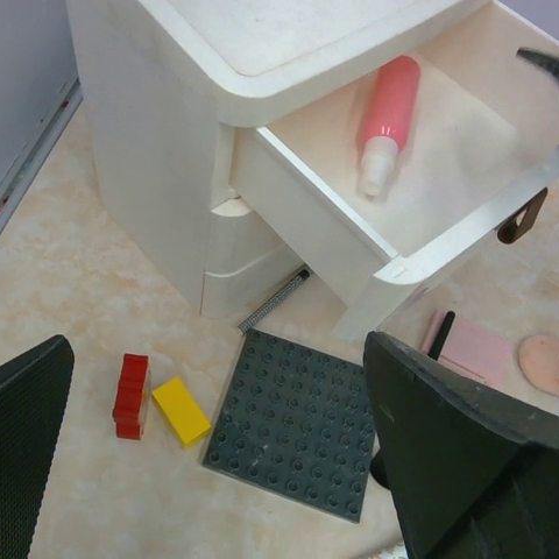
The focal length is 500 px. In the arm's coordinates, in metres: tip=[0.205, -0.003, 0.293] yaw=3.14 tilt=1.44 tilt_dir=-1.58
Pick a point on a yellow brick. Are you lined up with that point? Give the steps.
Yellow brick: at (186, 419)
Going straight down, the gripper lands at: (186, 501)
Offset right in the image: about -0.002 m
Offset up in the image: about 0.056 m
Image right, in the arm's axes = (cos(yaw), sin(yaw)) = (cos(3.14), sin(3.14)) = (-1.000, 0.002)
Image up, in the arm's axes = (-sin(yaw), cos(yaw)) = (-0.002, -1.000)
Move = offset right * image right + offset up * image up = -0.002 * (-1.000, 0.002) + 0.056 * (-0.002, -1.000) = (0.002, -0.056) m
Target = tip + move = (0.205, -0.003) + (0.002, -0.056) = (0.207, -0.059) m
Length of the move = sqrt(0.002^2 + (-0.056)^2) = 0.056 m
Lined up (within 0.02 m)? 0.056 >= 0.02, so no
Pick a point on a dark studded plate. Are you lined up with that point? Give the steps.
Dark studded plate: at (294, 431)
Going straight down, the gripper lands at: (186, 501)
Offset right in the image: about 0.086 m
Offset up in the image: about 0.053 m
Image right, in the arm's axes = (cos(yaw), sin(yaw)) = (cos(3.14), sin(3.14)) = (-1.000, 0.002)
Image up, in the arm's axes = (-sin(yaw), cos(yaw)) = (-0.002, -1.000)
Move = offset right * image right + offset up * image up = 0.086 * (-1.000, 0.002) + 0.053 * (-0.002, -1.000) = (-0.086, -0.053) m
Target = tip + move = (0.205, -0.003) + (-0.086, -0.053) = (0.119, -0.056) m
Length of the move = sqrt((-0.086)^2 + (-0.053)^2) = 0.101 m
Lined up (within 0.02 m)? 0.101 >= 0.02, so no
